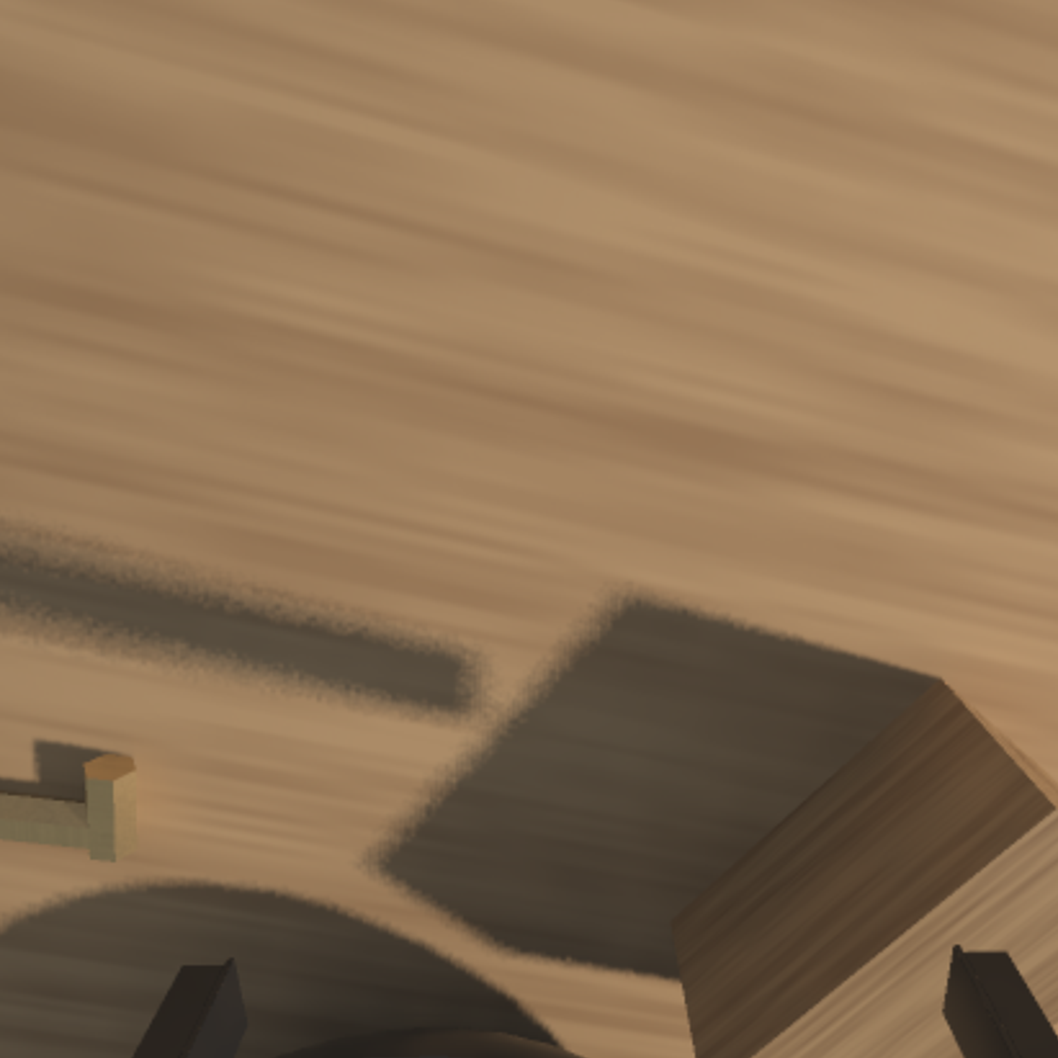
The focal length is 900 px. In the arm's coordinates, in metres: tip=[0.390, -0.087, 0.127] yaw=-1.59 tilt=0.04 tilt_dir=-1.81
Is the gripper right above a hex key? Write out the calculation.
Hex key: at (29, 812)
Spot straight below the gripper: (580, 790)
Error right in the image ~ -0.084 m
Error up in the image ~ 0.003 m
Image right, in the arm's axes = (cos(yaw), sin(yaw)) = (cos(-1.59), sin(-1.59)) = (-0.019, -1.000)
Image up, in the arm's axes = (-sin(yaw), cos(yaw)) = (1.000, -0.019)
Move = error right * image right + error up * image up = -0.084 * (-0.019, -1.000) + 0.003 * (1.000, -0.019) = (0.005, 0.084) m
Goal = tip + move = (0.390, -0.087) + (0.005, 0.084) = (0.395, -0.003) m
Distance to move = sqrt(0.005**2 + 0.084**2) = 0.084 m
Lined up (within 0.02 m)? 0.084 >= 0.02, so no
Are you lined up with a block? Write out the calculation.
Block: at (879, 925)
Spot straight below the gripper: (580, 790)
Error right in the image ~ 0.039 m
Error up in the image ~ -0.001 m
Image right, in the arm's axes = (cos(yaw), sin(yaw)) = (cos(-1.59), sin(-1.59)) = (-0.019, -1.000)
Image up, in the arm's axes = (-sin(yaw), cos(yaw)) = (1.000, -0.019)
Move = error right * image right + error up * image up = 0.039 * (-0.019, -1.000) + (-0.001) * (1.000, -0.019) = (-0.002, -0.039) m
Goal = tip + move = (0.390, -0.087) + (-0.002, -0.039) = (0.388, -0.126) m
Distance to move = sqrt((-0.002)**2 + (-0.039)**2) = 0.039 m
Lined up (within 0.02 m)? 0.039 >= 0.02, so no
